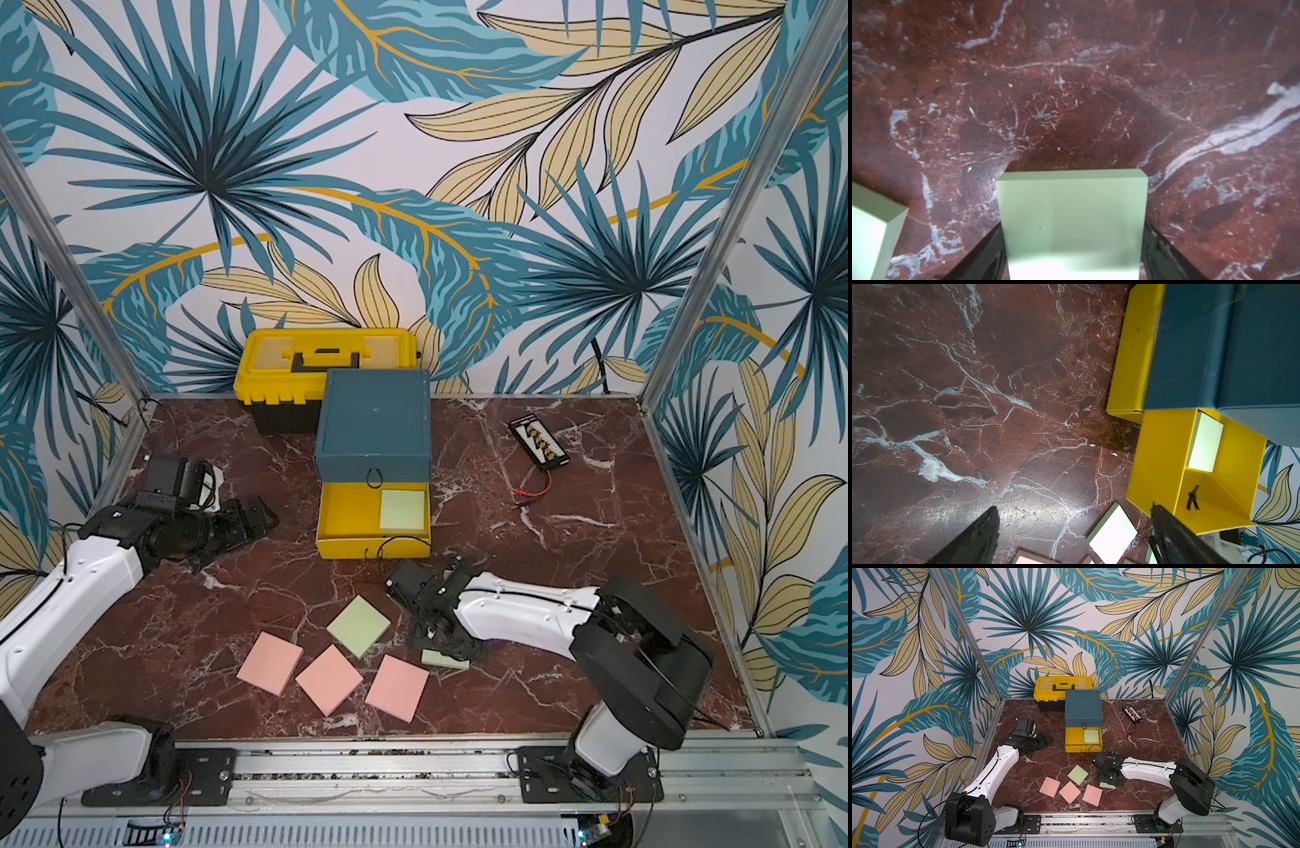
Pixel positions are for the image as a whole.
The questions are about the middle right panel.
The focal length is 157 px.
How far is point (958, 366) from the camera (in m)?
0.176
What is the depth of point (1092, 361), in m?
0.253
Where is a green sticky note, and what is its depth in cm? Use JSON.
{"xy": [1204, 446], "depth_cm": 23.8}
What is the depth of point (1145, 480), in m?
0.171
